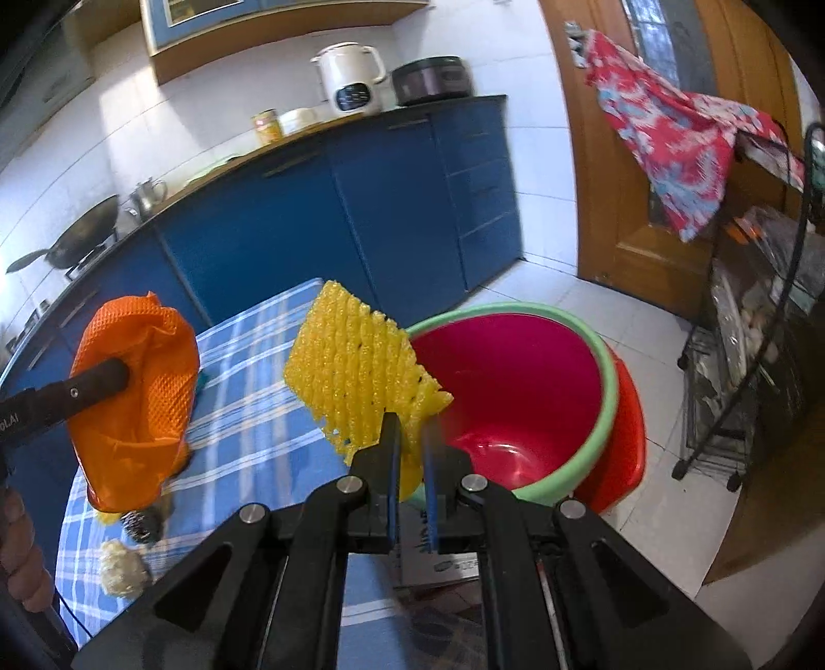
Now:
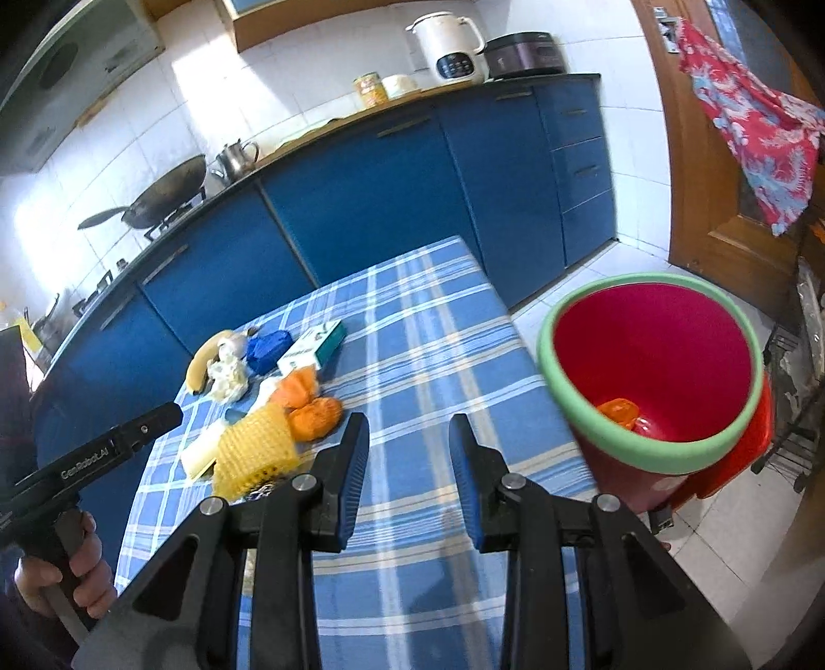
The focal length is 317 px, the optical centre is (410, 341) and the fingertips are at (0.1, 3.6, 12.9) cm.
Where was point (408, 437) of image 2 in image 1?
[230, 475]
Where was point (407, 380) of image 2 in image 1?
[239, 424]
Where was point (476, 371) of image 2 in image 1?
[287, 418]
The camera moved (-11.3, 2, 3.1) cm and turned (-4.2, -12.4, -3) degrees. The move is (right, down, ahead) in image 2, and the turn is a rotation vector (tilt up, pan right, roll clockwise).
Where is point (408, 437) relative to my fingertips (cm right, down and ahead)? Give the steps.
Match in image 1: (230, 475)
Lens distortion: too large to triangulate
Depth by eye ≈ 24.5 cm
Right of the camera ≈ -0.2 cm
Down from the camera ≈ 7.7 cm
Offset = (right, down, depth) - fingertips = (-0.2, 7.7, 24.5) - (0.1, 3.6, 12.9) = (-0.3, 4.1, 11.6) cm
Between the fingers? no
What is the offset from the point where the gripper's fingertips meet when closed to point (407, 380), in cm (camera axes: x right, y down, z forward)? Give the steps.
Match in image 1: (239, 424)
Lens distortion: too large to triangulate
Depth by eye ≈ 29.3 cm
Right of the camera = (x - centre x) · depth / focal length = (407 - 410) · 29.3 / 317 = -0.3 cm
Down from the camera = (y - centre y) · depth / focal length = (380 - 341) · 29.3 / 317 = 3.6 cm
Offset = (right, down, depth) - fingertips = (-0.3, 3.6, 29.3) - (0.1, 3.6, 12.9) = (-0.4, 0.0, 16.4) cm
Between the fingers? no
